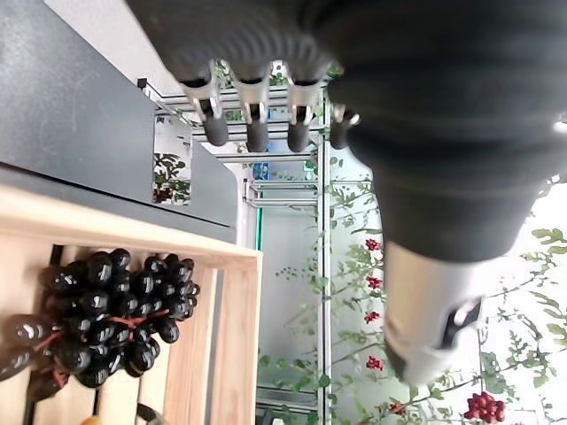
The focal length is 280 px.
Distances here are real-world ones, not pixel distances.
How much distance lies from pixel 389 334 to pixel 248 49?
9.0 cm

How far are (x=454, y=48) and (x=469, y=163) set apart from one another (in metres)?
0.02

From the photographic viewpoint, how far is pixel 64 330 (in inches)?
7.56

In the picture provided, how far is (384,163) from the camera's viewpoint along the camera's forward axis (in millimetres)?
61

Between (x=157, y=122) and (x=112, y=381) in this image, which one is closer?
(x=112, y=381)

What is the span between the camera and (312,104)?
14.6cm

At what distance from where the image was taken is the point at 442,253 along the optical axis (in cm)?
6.1

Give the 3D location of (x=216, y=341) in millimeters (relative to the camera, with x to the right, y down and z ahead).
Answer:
(-93, 145, 357)

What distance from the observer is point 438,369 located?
3.10 inches

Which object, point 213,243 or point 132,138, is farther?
point 132,138

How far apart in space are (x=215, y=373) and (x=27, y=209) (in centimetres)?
31.9

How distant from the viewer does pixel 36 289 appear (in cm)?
19.6

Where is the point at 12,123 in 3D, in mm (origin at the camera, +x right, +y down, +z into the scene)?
(-207, -79, 207)

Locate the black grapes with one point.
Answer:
(114, 310)

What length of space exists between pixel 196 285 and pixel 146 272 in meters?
0.10

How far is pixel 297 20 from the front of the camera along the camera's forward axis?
0.07m

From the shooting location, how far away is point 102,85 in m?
0.29

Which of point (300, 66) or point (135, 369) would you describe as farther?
point (135, 369)
